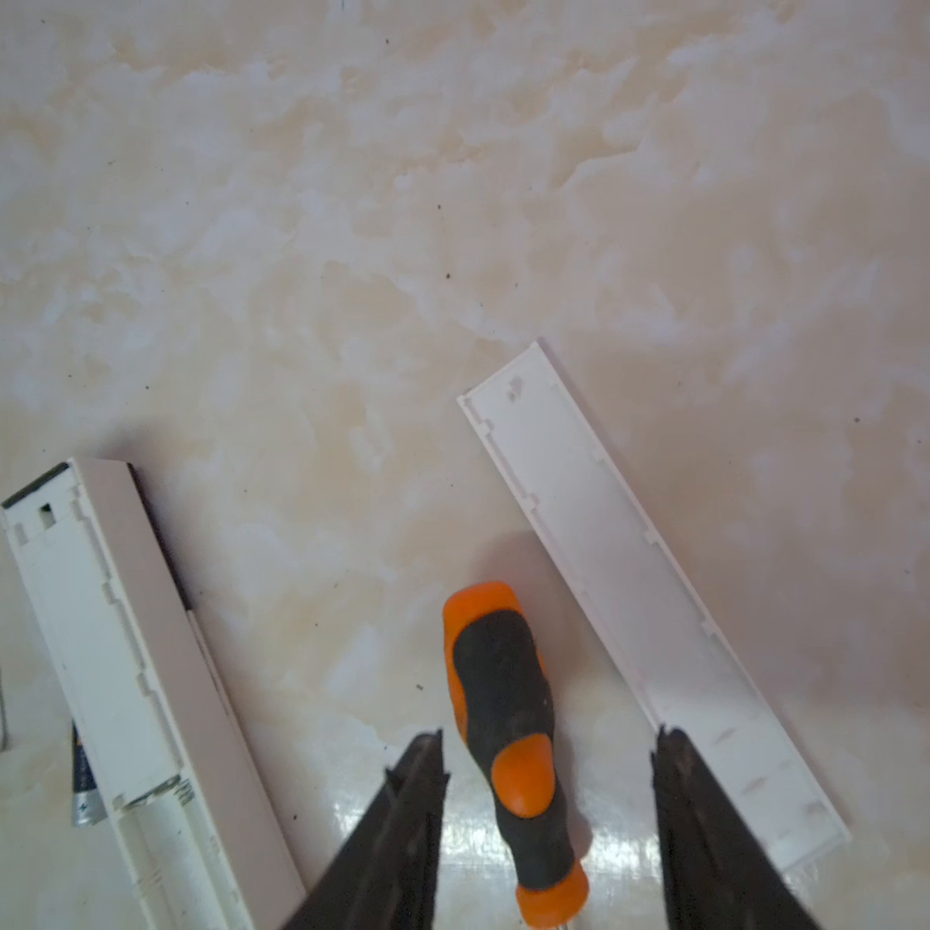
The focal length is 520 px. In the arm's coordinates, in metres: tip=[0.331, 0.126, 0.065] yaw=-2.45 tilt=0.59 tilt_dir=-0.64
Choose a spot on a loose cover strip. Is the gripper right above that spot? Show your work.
Loose cover strip: at (649, 595)
Going straight down, the gripper lands at: (569, 676)
Gap right in the picture ≈ 0.023 m
Gap up in the picture ≈ 0.022 m
Picture right, in the arm's axes = (cos(yaw), sin(yaw)) = (cos(-2.45), sin(-2.45)) = (-0.770, -0.638)
Picture up, in the arm's axes = (-sin(yaw), cos(yaw)) = (0.638, -0.770)
Move = gap right * picture right + gap up * picture up = 0.023 * (-0.770, -0.638) + 0.022 * (0.638, -0.770) = (-0.004, -0.032) m
New position = tip + move = (0.331, 0.126) + (-0.004, -0.032) = (0.327, 0.094) m
Length of the move = sqrt((-0.004)^2 + (-0.032)^2) = 0.032 m
Lined up (within 0.02 m)? 0.032 >= 0.02, so no
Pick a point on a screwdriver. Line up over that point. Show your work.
Screwdriver: at (511, 725)
Going straight down, the gripper lands at: (569, 676)
Gap right in the picture ≈ -0.012 m
Gap up in the picture ≈ -0.005 m
Picture right, in the arm's axes = (cos(yaw), sin(yaw)) = (cos(-2.45), sin(-2.45)) = (-0.770, -0.638)
Picture up, in the arm's axes = (-sin(yaw), cos(yaw)) = (0.638, -0.770)
Move = gap right * picture right + gap up * picture up = -0.012 * (-0.770, -0.638) + (-0.005) * (0.638, -0.770) = (0.006, 0.012) m
New position = tip + move = (0.331, 0.126) + (0.006, 0.012) = (0.337, 0.138) m
Length of the move = sqrt(0.006^2 + 0.012^2) = 0.013 m
Lined up before the move (within 0.02 m)? 0.013 < 0.02, so yes
